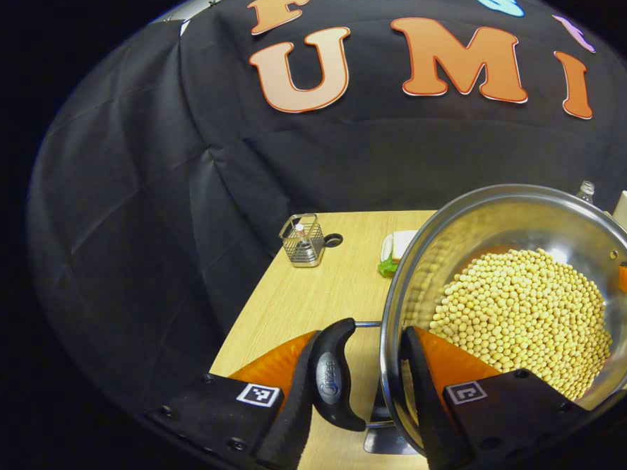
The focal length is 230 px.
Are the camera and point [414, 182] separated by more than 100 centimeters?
No.
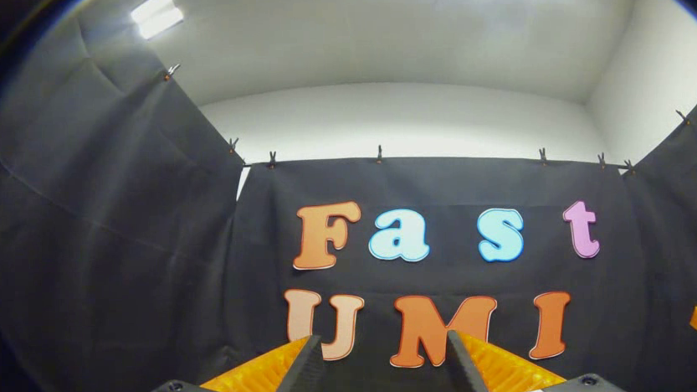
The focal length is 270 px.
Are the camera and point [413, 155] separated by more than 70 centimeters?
Yes.
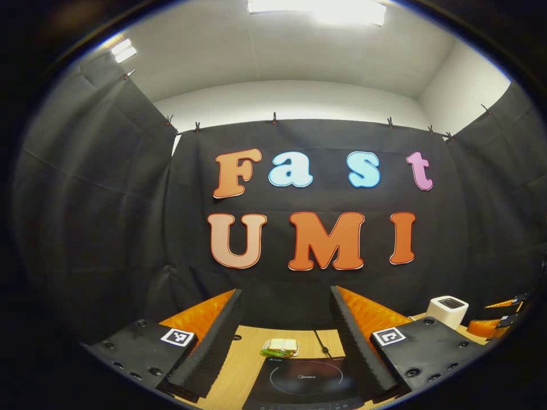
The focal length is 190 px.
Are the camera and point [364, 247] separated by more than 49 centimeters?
Yes.
